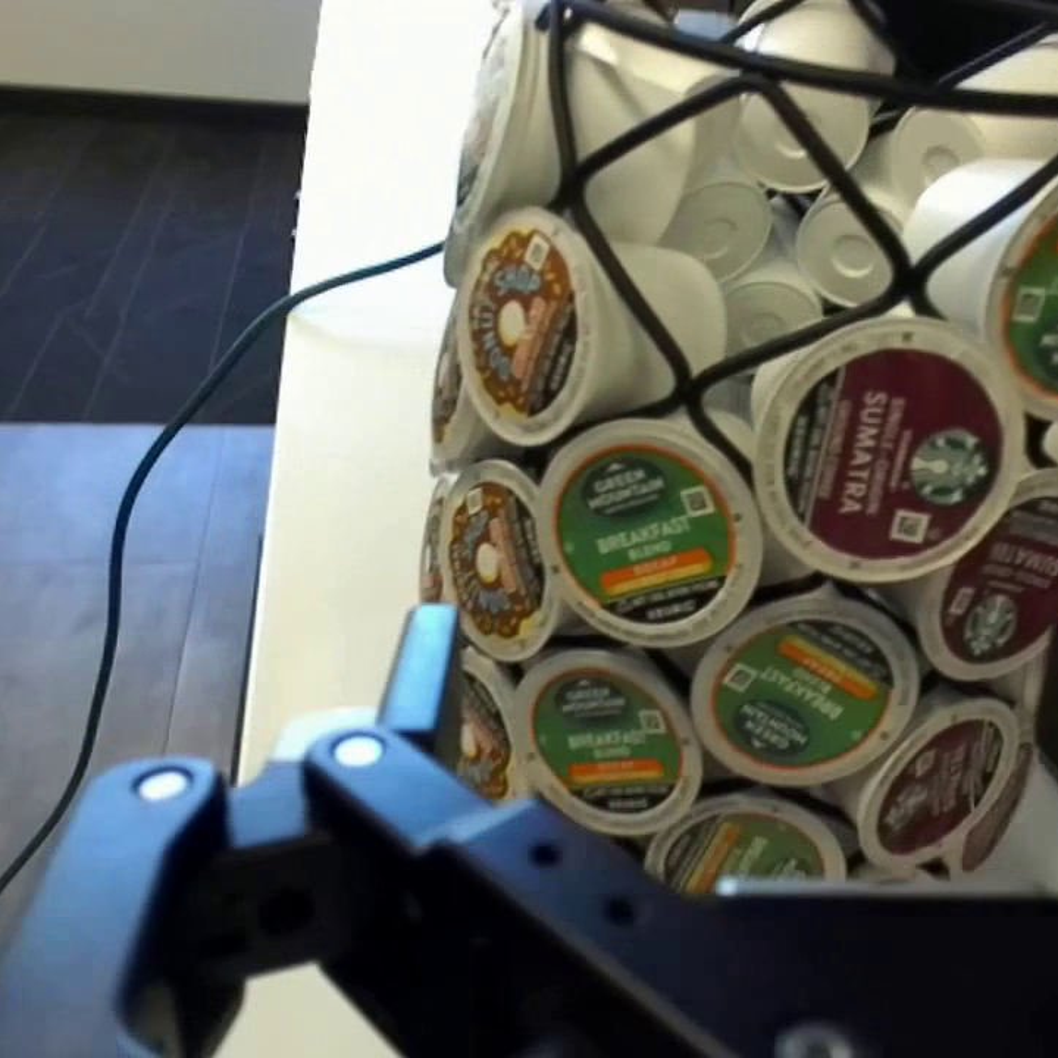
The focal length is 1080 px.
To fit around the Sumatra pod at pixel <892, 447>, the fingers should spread 4.8 cm.
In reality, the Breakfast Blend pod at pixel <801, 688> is 4.9 cm wide.
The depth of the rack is 19.7 cm.
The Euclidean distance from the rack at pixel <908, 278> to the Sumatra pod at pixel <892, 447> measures 3.1 cm.
